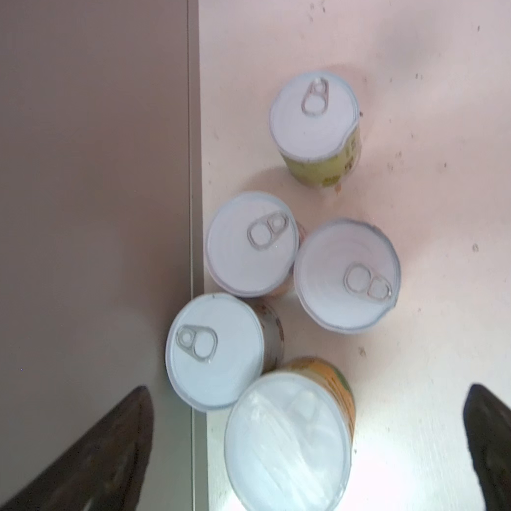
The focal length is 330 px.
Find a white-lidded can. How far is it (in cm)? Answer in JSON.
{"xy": [346, 271], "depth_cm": 23.2}
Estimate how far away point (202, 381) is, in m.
0.23
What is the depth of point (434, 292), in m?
0.27
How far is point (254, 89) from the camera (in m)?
0.36
